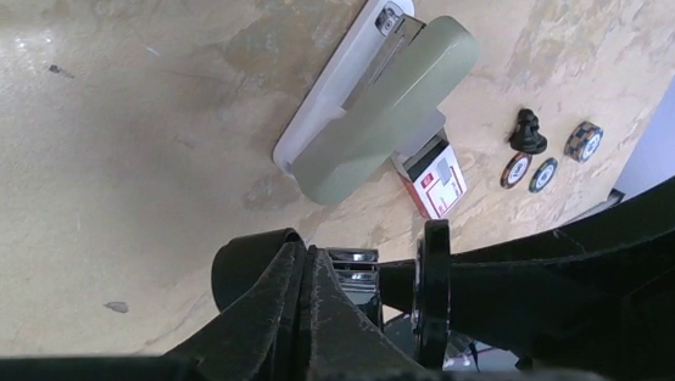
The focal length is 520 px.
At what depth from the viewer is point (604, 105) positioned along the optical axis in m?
0.53

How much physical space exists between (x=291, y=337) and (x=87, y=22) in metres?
0.14

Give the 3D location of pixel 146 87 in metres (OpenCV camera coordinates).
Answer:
(-0.074, -0.040, 0.200)

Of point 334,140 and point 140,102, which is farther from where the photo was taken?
point 334,140

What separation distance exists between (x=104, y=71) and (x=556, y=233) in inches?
6.59

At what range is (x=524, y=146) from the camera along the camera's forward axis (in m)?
0.42

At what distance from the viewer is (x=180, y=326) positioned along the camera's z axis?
29.2cm

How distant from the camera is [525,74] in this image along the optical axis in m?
0.39

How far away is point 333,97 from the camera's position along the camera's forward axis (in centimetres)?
25.2

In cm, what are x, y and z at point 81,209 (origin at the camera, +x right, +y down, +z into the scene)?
(-10.4, 0.8, 21.1)

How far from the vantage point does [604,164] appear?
0.64 metres

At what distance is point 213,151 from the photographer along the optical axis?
0.24m

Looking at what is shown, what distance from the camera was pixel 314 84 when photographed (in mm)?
253

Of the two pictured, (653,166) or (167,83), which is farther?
(653,166)

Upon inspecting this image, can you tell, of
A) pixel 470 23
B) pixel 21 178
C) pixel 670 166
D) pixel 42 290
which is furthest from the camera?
pixel 670 166

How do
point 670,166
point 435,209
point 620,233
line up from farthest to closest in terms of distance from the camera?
point 670,166 → point 435,209 → point 620,233

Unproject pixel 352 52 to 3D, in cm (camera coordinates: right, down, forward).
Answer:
(0.7, -6.6, 24.8)

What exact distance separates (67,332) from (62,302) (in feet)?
0.07

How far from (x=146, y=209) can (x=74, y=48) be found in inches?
3.20

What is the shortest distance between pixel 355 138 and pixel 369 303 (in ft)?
0.30

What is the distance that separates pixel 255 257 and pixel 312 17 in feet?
0.40

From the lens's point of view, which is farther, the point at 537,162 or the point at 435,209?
the point at 537,162

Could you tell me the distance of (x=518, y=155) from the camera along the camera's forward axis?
0.45 m
